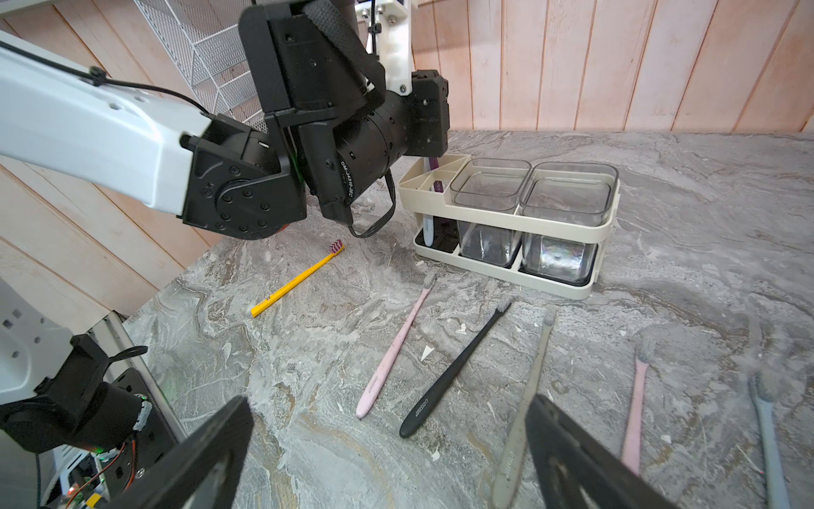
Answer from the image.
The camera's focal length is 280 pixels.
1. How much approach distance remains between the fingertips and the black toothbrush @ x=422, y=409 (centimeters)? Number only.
12.8
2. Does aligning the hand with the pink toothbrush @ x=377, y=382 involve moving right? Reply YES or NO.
NO
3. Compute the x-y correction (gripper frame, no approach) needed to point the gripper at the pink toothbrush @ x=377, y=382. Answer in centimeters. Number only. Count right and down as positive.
-1.7, 17.8
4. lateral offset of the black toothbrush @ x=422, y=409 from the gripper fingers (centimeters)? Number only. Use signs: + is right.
3.0
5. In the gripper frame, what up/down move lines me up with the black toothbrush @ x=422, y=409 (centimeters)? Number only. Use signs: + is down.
17.3
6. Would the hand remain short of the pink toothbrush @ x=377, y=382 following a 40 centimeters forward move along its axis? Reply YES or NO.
NO
